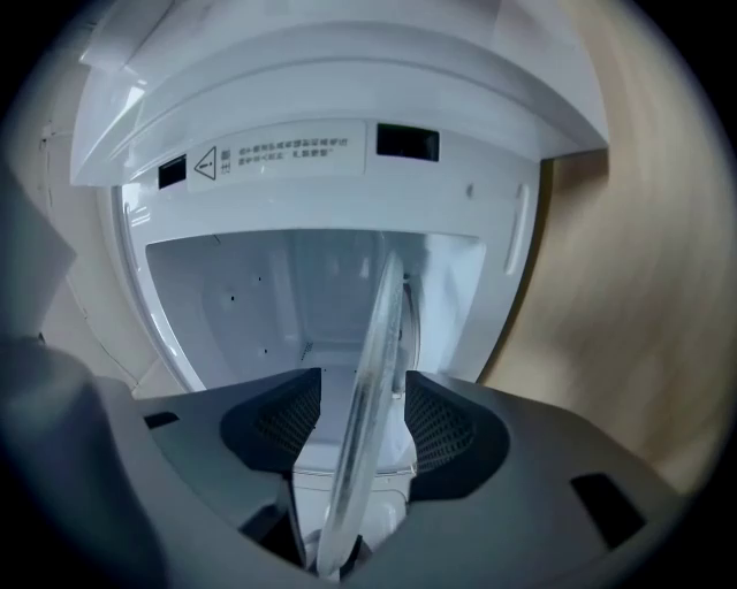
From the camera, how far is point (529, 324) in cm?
7.7

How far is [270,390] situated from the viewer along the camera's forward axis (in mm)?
58

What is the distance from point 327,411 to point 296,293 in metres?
0.23

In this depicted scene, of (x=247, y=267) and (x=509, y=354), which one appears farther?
(x=247, y=267)

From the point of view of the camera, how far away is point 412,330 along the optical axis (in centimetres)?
18.7

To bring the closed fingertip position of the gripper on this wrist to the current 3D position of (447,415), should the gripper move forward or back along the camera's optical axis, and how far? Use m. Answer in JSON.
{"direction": "back", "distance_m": 0.050}

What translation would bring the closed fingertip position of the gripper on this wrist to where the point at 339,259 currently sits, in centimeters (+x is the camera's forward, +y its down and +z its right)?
(21.8, -11.3, -4.9)

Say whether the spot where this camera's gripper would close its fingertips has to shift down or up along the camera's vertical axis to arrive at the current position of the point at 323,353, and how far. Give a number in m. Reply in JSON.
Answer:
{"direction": "down", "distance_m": 0.091}

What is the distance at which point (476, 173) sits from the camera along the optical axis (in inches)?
1.97

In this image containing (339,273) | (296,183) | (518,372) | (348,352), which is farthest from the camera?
(348,352)

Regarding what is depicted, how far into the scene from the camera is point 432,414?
6.6 centimetres

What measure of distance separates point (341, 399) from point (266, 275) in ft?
0.84

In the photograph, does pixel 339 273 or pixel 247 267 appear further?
pixel 339 273

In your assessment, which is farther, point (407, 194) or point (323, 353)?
point (323, 353)

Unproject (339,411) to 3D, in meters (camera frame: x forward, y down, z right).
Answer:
(0.268, 0.213, -0.052)

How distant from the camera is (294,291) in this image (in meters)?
0.33

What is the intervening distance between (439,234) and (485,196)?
0.02 metres

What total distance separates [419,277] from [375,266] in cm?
17.8

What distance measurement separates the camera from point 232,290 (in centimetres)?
17.1

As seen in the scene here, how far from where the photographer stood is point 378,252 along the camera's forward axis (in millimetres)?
323

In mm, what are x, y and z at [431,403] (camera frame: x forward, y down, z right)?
(68, 51, 28)

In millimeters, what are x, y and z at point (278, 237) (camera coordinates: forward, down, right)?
(260, -87, -148)

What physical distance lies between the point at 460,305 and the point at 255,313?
25.1cm

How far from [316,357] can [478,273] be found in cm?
37.6

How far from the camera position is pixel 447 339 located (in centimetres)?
9.4

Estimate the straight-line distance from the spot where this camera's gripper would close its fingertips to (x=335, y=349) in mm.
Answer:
303

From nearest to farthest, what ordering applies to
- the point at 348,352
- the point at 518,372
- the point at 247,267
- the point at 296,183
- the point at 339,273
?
the point at 296,183
the point at 518,372
the point at 247,267
the point at 339,273
the point at 348,352
